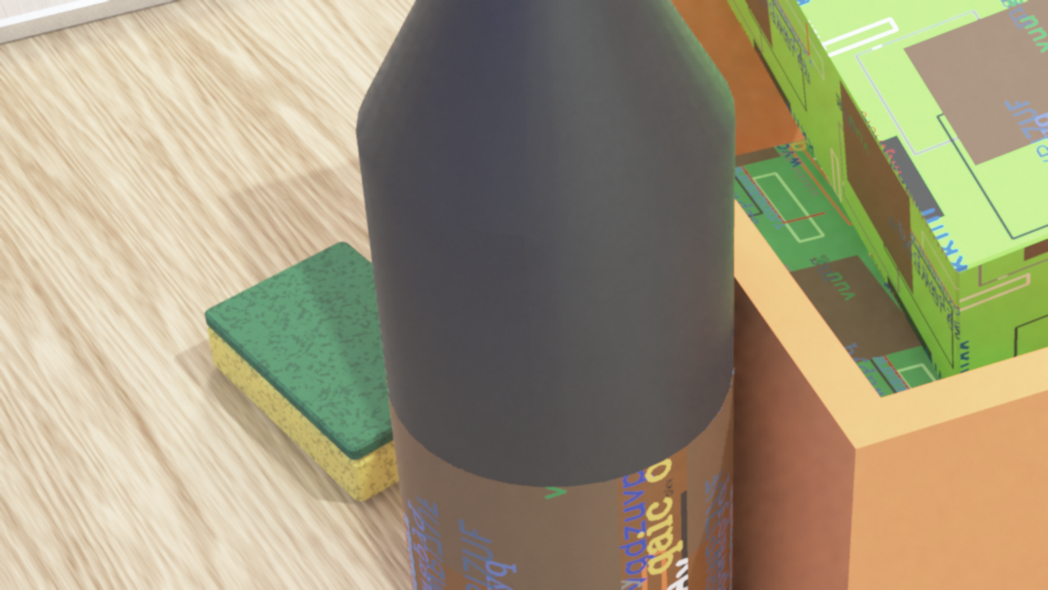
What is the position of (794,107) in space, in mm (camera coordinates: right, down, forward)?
(87, -60, 738)

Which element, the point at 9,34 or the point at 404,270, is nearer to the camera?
the point at 404,270

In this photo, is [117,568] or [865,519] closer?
[865,519]

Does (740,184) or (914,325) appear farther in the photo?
(740,184)

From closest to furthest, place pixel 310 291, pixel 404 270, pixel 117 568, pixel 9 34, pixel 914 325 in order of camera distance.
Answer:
pixel 404 270
pixel 914 325
pixel 117 568
pixel 310 291
pixel 9 34

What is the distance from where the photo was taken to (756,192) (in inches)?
29.82

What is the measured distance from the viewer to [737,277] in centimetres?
58.0

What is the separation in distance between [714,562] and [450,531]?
0.07m

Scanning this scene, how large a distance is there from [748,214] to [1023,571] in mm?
199

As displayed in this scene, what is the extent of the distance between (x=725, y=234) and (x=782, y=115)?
326mm

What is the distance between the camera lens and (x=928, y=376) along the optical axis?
0.69 meters

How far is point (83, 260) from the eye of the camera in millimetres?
871

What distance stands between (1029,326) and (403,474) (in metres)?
0.19

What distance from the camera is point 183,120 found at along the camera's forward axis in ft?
3.07

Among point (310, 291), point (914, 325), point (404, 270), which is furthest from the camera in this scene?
point (310, 291)

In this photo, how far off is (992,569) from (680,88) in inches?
6.27

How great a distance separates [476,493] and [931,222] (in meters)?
0.16

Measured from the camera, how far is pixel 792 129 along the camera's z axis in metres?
0.86

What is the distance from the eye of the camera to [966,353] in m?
0.65

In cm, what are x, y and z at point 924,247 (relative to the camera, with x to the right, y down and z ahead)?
(11.2, -1.3, 64.1)

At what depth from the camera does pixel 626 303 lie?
0.52 m

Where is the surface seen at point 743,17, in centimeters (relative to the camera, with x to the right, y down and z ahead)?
(7.3, -9.2, 76.4)

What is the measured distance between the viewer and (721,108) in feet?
1.71
